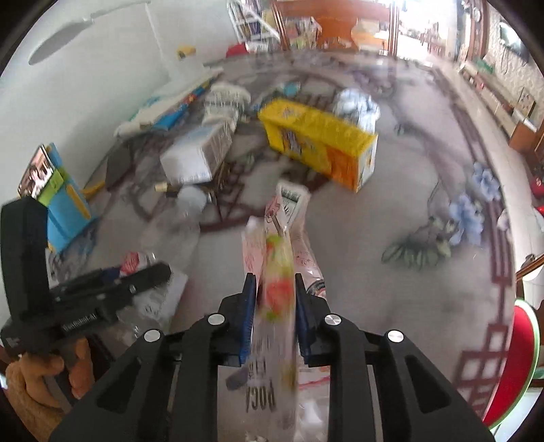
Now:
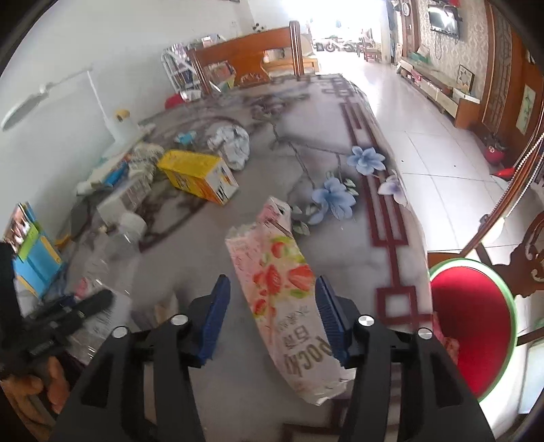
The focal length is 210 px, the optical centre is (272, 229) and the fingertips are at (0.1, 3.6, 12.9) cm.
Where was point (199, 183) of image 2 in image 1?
[336, 157]
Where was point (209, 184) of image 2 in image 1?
[358, 165]
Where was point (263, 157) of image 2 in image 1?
[390, 143]
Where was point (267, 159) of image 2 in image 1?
[395, 147]
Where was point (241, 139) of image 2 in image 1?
[373, 114]
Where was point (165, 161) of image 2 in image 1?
[273, 112]
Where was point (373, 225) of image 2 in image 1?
[494, 259]
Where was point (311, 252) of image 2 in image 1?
[451, 277]
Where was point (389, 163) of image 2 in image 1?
[502, 193]
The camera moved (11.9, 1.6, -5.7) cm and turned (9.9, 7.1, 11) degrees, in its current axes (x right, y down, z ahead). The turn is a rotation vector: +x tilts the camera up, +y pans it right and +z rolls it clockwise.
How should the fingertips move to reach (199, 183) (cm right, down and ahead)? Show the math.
Match in image 1: (336, 157)
Lens distortion: too large to triangulate
Depth ≈ 25.0 cm
Right of the camera ≈ -9.3 cm
Down from the camera ≈ -5.8 cm
From the fingertips = (right, down, depth) - fingertips = (-9.3, -5.8, 25.0) - (0.1, 3.6, 12.9) = (-9.4, -9.4, 12.1) cm
Between the fingers? no
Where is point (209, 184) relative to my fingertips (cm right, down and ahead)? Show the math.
Match in image 1: (358, 165)
Lens distortion: too large to triangulate
Depth ≈ 23.6 cm
Right of the camera ≈ -7.5 cm
Down from the camera ≈ -5.3 cm
From the fingertips = (right, down, depth) - fingertips = (-7.5, -5.3, 23.6) - (0.1, 3.6, 12.9) = (-7.6, -8.9, 10.7) cm
Between the fingers? no
